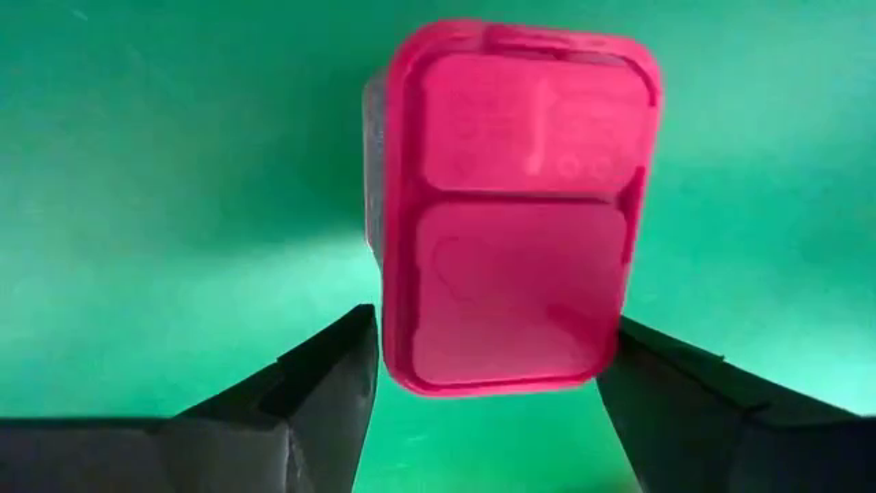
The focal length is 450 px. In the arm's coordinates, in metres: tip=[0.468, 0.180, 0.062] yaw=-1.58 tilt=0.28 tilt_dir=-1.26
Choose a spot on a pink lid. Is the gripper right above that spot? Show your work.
Pink lid: at (524, 103)
Going straight down, the gripper lands at: (487, 324)
Offset right in the picture: about -0.004 m
Offset up in the picture: about 0.050 m
Picture right, in the arm's axes = (cos(yaw), sin(yaw)) = (cos(-1.58), sin(-1.58)) = (-0.009, -1.000)
Picture up, in the arm's axes = (-sin(yaw), cos(yaw)) = (1.000, -0.009)
Move = offset right * picture right + offset up * picture up = -0.004 * (-0.009, -1.000) + 0.050 * (1.000, -0.009) = (0.050, 0.004) m
Target = tip + move = (0.468, 0.180) + (0.050, 0.004) = (0.518, 0.184) m
Length of the move = sqrt(0.050^2 + 0.004^2) = 0.050 m
Lined up (within 0.02 m)? 0.050 >= 0.02, so no
